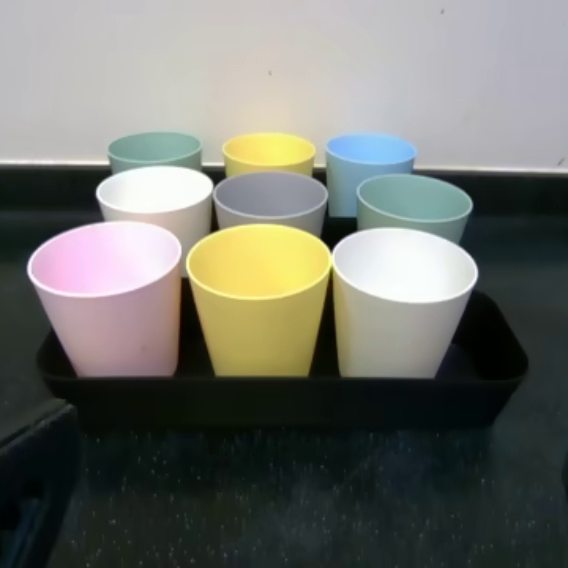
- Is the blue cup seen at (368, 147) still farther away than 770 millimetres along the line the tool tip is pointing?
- No
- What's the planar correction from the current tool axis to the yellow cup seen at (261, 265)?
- 34 millimetres left, then 48 millimetres down
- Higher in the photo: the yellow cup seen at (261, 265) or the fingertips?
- The yellow cup seen at (261, 265)
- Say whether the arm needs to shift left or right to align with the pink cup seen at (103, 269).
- Left
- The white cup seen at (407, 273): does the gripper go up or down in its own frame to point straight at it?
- Down
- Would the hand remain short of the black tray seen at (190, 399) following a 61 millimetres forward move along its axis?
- Yes
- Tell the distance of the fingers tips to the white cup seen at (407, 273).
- 217 millimetres
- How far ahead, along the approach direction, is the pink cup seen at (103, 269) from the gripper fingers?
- 174 millimetres
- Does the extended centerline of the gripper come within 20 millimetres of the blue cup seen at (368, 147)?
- No
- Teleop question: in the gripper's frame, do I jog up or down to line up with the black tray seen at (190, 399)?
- Down
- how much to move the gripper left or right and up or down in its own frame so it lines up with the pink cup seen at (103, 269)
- 117 millimetres left, then 42 millimetres down
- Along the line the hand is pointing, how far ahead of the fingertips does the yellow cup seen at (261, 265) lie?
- 198 millimetres
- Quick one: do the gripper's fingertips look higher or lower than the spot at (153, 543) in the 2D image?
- Higher
